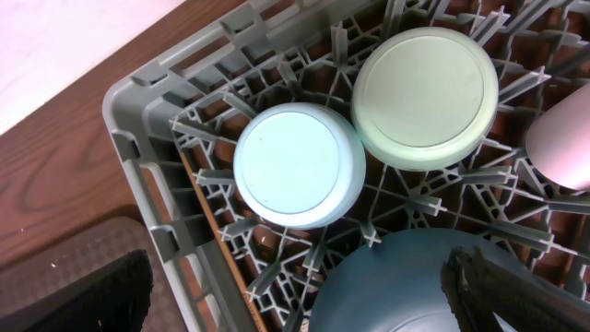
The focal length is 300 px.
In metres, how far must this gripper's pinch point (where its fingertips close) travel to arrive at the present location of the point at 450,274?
0.05

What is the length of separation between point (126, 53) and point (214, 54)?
0.17 metres

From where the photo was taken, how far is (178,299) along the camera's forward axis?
0.797 ft

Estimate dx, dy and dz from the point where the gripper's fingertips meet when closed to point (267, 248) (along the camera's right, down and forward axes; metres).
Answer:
(-0.027, 0.057, 0.232)

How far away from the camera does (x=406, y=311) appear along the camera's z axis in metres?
0.19

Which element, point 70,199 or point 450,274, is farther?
point 70,199

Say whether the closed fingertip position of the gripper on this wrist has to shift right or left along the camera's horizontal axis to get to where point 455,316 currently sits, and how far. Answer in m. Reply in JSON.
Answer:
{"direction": "right", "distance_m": 0.049}

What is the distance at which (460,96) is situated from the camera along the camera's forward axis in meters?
0.21

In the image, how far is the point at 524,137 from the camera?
27.9cm

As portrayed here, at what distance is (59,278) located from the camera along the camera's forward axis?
0.38 meters

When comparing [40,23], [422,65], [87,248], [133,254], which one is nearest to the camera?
[133,254]

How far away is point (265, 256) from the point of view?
1.064 ft

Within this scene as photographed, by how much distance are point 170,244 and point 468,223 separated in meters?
0.27

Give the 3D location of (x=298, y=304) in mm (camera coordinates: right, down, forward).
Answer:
(6, 145, 308)

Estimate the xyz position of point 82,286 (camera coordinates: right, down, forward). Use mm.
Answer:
(-49, 28, 69)

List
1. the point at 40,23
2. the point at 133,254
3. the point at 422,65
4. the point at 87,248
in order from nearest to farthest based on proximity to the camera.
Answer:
the point at 133,254 < the point at 422,65 < the point at 40,23 < the point at 87,248

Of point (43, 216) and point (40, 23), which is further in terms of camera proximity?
point (43, 216)

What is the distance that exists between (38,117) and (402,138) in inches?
18.49

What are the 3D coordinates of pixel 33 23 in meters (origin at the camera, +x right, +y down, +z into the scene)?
(-0.266, -0.145, 0.305)

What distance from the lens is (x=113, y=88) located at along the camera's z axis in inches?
10.57

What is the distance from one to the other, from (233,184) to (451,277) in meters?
0.26

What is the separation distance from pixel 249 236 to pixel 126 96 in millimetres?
183

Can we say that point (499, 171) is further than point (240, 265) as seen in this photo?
No

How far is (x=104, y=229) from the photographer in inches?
14.40

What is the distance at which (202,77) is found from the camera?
309mm

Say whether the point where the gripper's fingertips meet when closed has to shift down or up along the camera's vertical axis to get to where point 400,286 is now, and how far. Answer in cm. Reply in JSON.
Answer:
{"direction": "down", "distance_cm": 4.7}

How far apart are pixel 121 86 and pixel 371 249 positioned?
259mm
